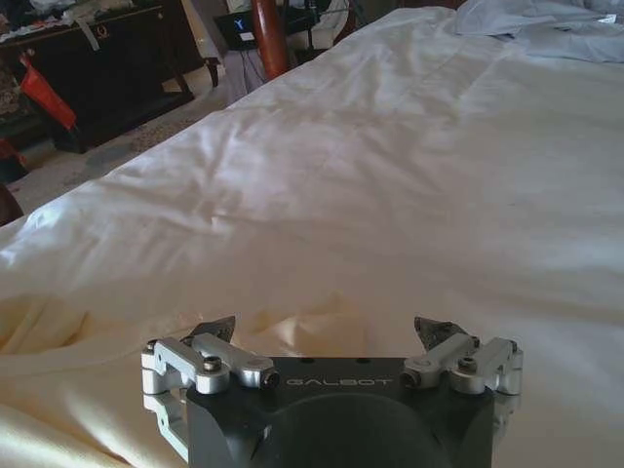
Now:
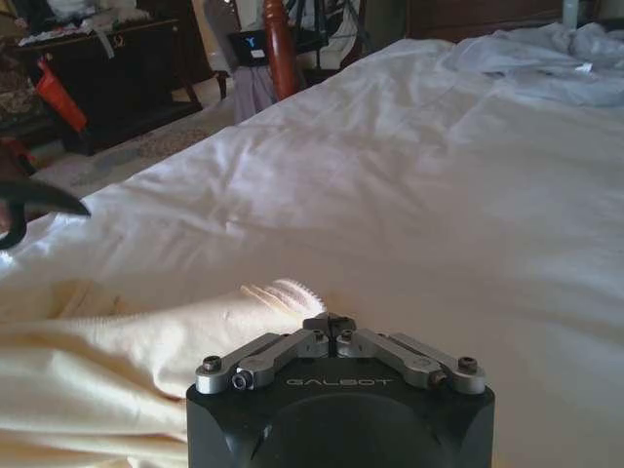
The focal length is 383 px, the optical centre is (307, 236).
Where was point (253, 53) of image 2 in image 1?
[242, 36]
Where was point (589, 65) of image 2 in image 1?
[613, 16]
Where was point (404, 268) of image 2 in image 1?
[419, 262]
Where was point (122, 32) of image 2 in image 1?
[105, 22]
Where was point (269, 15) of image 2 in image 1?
out of view
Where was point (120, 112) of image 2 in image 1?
[110, 107]
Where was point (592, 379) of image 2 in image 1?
out of view
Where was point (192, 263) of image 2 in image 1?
[173, 268]
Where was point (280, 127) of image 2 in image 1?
[270, 108]
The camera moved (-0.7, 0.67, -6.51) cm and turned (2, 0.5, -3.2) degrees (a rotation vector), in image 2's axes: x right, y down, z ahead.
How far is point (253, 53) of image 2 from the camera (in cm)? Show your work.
Same point in image 1: (242, 36)
Lens distortion: small
Without the rotation = (242, 36) rotated by (-2, -0.5, 3.2) degrees = (250, 49)
Disparity in y = 49 - 53 = -4 px, too small to triangulate
Depth: about 268.3 cm
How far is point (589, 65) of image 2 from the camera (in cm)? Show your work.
Same point in image 1: (613, 16)
Lens distortion: small
Without the rotation = (613, 16) rotated by (-2, -0.5, 3.2) degrees = (613, 52)
Disparity in x = 613 - 589 = 24 px
Pixels from centre = 613 - 307 = 306 px
Depth = (focal length * move right - pixels from centre * move ahead) / disparity = (383 * (-0.7) - 306 * (-6.51)) / 24 = (-268.1 - (-1992.06)) / 24 = 1723.96 / 24 = 71.8 cm
